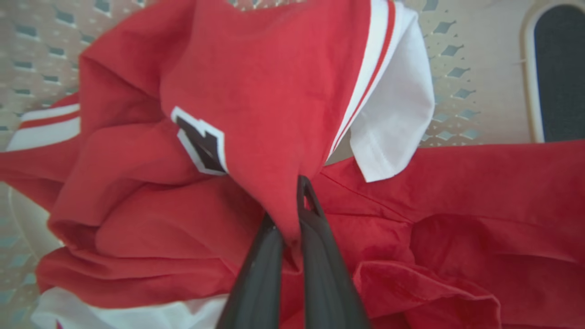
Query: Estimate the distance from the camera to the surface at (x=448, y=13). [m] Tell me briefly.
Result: Roughly 0.109 m from the viewpoint.
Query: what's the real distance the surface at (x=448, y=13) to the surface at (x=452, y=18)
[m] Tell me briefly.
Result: 0.004 m
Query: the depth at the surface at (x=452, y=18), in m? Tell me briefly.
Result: It's about 0.110 m away.
